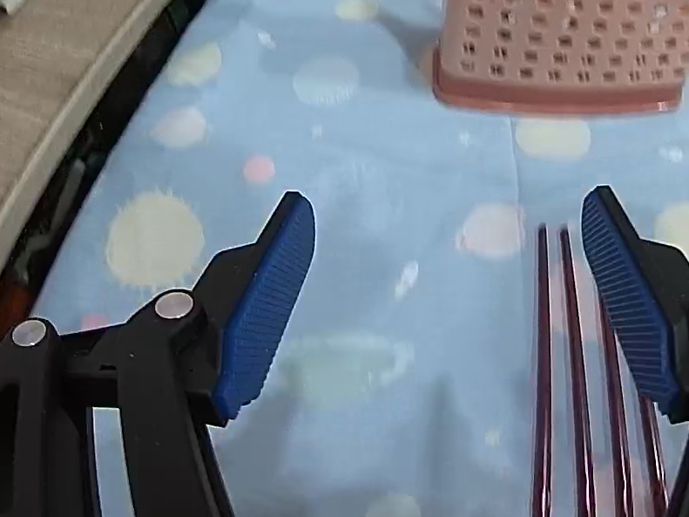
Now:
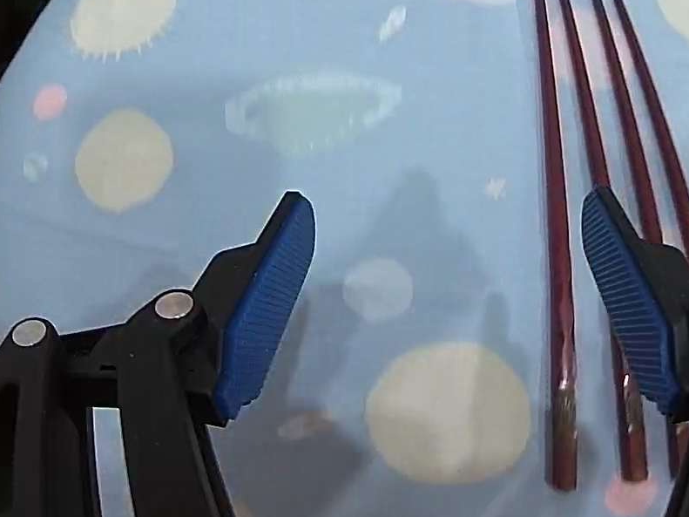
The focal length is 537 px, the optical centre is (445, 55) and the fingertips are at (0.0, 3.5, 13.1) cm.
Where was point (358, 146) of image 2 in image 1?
[376, 398]
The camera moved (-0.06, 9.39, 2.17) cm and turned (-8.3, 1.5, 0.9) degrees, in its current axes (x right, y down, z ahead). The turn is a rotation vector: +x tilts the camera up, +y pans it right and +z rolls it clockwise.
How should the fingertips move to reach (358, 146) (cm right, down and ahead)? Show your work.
Same point in image 1: (376, 398)
Lens distortion: too large to triangulate
Depth ≈ 21.2 cm
Right of the camera = (x − centre x) × depth / focal length = (358 − 445) × 21.2 / 537 = -3.4 cm
Down from the camera = (y − centre y) × depth / focal length = (146 − 55) × 21.2 / 537 = 3.6 cm
Offset = (right, down, depth) − fingertips = (-3.4, 3.6, 21.2) − (0.0, 3.5, 13.1) = (-3.4, 0.1, 8.1) cm
Between the fingers? no
